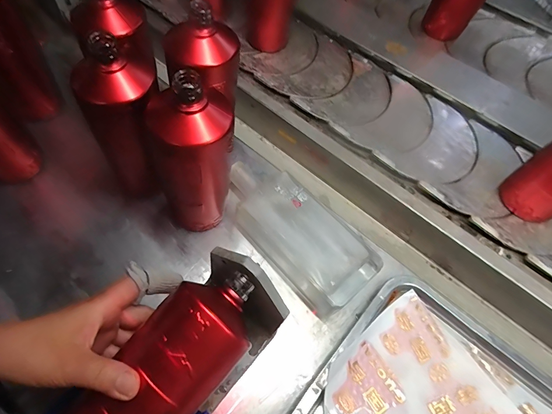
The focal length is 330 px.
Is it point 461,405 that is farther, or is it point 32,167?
point 32,167

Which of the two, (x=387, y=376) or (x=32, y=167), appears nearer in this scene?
(x=387, y=376)

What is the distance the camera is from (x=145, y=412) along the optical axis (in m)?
0.243

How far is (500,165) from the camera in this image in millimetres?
535

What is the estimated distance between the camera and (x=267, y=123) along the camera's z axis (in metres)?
0.548

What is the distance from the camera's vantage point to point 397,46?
646 millimetres

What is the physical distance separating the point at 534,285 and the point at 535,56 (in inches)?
18.82

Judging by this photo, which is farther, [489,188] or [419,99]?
[419,99]

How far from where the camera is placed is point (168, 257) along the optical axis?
429 mm

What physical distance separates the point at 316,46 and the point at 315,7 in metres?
0.137

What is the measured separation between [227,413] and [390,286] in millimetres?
238

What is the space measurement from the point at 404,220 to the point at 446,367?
190 mm

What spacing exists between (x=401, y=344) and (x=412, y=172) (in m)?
0.238

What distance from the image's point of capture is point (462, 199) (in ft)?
1.628

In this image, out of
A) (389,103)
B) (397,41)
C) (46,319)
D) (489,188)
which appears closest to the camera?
(46,319)

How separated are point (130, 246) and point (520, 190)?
521mm

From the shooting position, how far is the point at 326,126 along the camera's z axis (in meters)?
0.532

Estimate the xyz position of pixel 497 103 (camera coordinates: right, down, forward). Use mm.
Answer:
(370, -175, 610)

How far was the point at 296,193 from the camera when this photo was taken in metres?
0.439

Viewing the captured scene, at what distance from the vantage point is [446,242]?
474 millimetres

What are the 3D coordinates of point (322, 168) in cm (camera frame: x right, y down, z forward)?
(6.8, -5.9, 51.9)

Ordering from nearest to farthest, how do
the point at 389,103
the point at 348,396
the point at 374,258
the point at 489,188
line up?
1. the point at 348,396
2. the point at 374,258
3. the point at 489,188
4. the point at 389,103

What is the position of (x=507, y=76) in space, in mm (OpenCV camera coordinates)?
(411, -235, 650)
